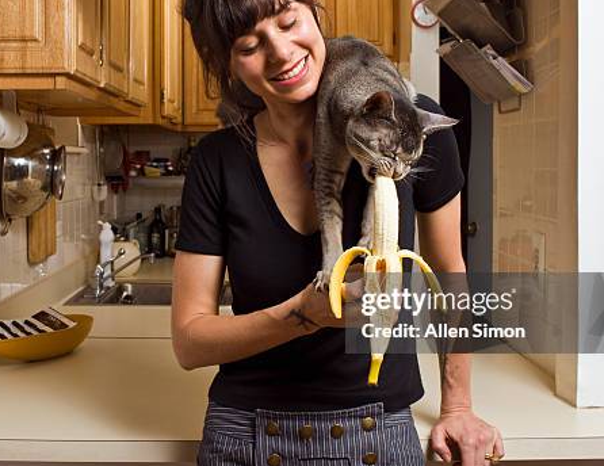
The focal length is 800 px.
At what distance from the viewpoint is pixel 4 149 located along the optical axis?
6.43 ft

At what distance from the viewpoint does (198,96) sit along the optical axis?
11.4ft

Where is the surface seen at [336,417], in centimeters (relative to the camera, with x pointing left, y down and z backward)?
(-5, 27, -120)

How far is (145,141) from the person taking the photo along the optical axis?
387 cm

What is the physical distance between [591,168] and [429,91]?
1.12m

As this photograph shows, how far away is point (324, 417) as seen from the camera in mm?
1196

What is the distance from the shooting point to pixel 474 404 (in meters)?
1.59

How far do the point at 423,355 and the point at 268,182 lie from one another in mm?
1054

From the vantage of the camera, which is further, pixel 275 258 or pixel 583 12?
pixel 583 12

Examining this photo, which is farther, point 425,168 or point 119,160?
point 119,160

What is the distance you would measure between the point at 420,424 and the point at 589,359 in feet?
1.19

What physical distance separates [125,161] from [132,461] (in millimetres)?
2482

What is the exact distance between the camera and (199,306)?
3.91ft

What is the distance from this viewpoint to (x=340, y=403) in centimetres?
120

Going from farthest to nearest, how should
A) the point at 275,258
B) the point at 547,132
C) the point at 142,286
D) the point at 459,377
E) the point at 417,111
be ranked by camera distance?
1. the point at 142,286
2. the point at 547,132
3. the point at 459,377
4. the point at 275,258
5. the point at 417,111

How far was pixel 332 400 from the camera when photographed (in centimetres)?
119

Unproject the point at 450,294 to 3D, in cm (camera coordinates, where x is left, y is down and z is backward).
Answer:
(-23, 10, -128)

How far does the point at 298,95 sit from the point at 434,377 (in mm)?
983

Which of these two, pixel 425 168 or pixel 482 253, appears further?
pixel 482 253

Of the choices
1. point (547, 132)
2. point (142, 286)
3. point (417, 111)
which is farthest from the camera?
point (142, 286)

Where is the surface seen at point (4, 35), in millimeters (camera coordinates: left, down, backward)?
(579, -383, -1524)

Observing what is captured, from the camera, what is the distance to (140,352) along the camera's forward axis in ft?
6.69

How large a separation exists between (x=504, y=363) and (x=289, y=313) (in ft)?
3.35
